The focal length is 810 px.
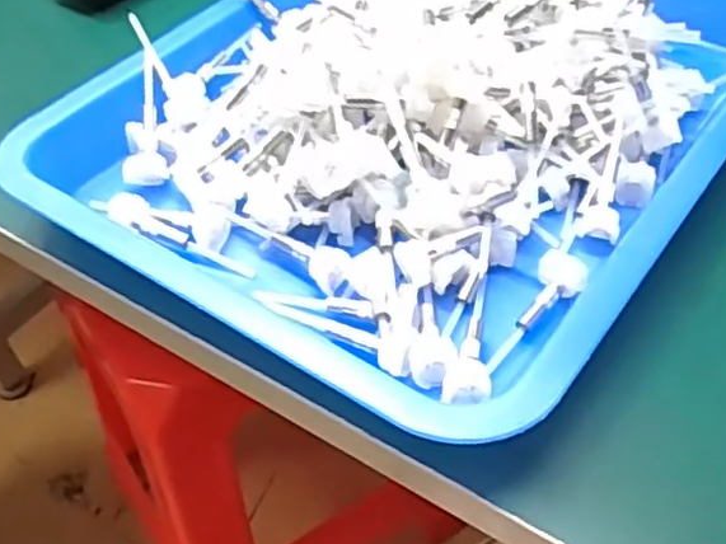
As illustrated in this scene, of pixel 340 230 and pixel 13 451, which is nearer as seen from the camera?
pixel 340 230

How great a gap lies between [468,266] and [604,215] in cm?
6.4

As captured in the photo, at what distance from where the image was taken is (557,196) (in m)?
0.348

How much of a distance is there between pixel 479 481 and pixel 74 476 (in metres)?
1.005

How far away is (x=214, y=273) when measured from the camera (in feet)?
1.076

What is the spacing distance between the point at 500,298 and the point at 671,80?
14.9 centimetres

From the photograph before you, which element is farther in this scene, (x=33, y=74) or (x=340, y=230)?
(x=33, y=74)

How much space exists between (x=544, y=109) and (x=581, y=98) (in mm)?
17

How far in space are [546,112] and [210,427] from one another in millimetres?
429

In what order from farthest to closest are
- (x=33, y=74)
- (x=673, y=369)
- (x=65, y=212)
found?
(x=33, y=74) → (x=65, y=212) → (x=673, y=369)

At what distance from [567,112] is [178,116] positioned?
0.177 metres

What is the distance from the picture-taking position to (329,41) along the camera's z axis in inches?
14.01

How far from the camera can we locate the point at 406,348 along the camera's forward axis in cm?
28.6

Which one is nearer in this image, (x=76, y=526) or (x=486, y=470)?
(x=486, y=470)

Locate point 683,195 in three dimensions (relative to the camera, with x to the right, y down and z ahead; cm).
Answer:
(12.5, -3.0, 31.5)

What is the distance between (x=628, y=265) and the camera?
290mm

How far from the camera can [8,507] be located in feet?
3.620

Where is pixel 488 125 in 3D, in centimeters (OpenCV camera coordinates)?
(5.3, -6.1, 34.2)

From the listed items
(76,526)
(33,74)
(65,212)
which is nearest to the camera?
(65,212)

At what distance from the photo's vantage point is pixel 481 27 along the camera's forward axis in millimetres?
372

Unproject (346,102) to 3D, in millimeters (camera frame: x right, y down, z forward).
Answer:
(-7, -70, 341)

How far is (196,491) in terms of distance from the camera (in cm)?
69.9

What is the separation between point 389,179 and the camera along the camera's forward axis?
336 mm
